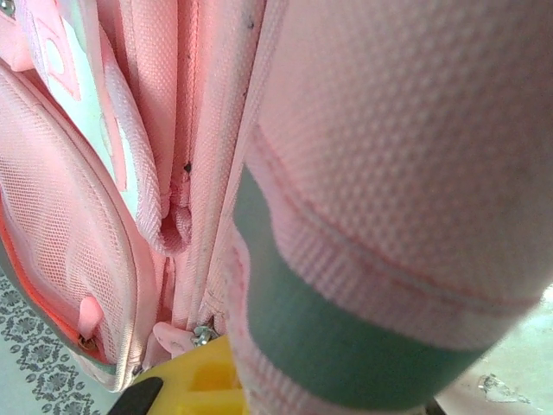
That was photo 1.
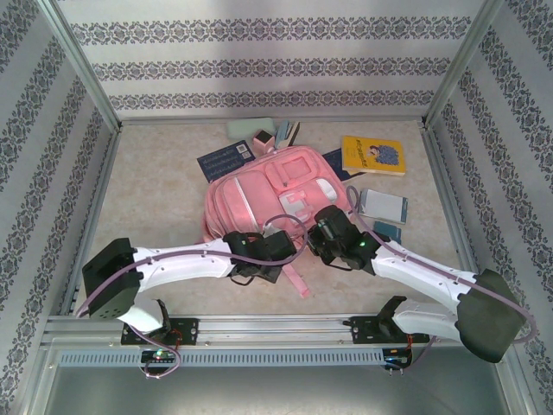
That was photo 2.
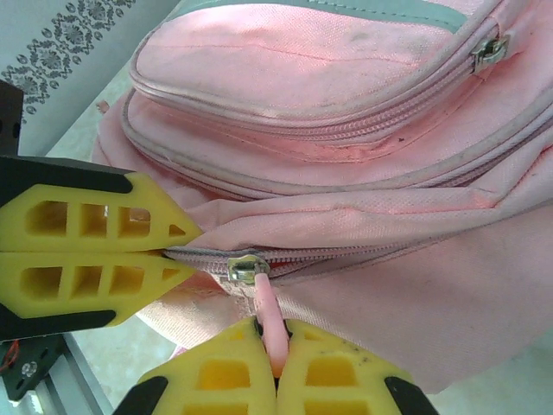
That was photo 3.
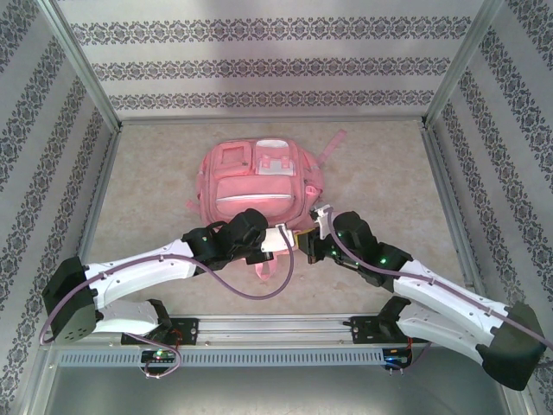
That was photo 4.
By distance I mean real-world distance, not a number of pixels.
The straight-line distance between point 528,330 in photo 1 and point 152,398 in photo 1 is 14.0 centimetres.
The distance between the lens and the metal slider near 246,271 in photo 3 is 10.5 centimetres.
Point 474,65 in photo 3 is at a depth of 10.9 centimetres.
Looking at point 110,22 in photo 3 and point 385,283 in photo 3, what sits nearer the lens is point 385,283 in photo 3.
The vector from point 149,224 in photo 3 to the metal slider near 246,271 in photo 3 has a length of 4.0 centimetres.
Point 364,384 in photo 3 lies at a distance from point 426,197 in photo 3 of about 5.9 centimetres.
